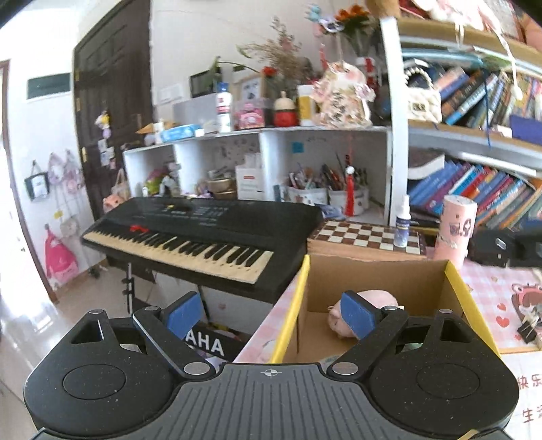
pixel (248,393) z distance from camera: 5.1 cm
the pink cylindrical container camera distance: 44.2 cm
wooden chessboard case (x, y): (366,234)
